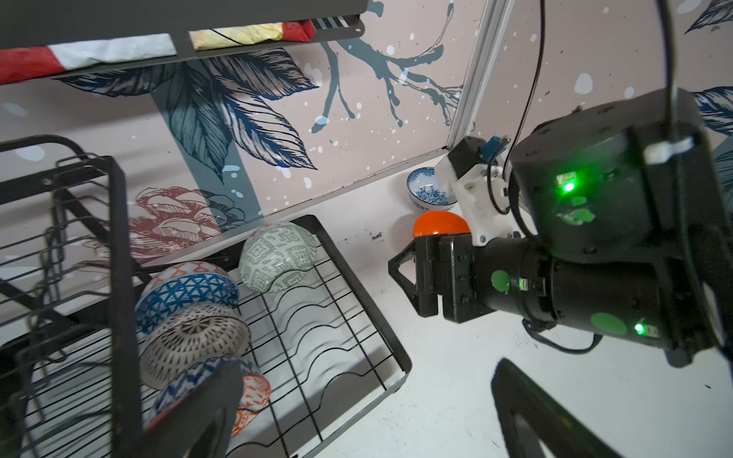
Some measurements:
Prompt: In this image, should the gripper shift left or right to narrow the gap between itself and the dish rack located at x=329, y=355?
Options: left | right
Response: left

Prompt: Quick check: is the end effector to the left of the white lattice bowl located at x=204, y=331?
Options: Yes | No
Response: No

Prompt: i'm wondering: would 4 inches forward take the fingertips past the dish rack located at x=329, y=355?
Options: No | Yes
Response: No

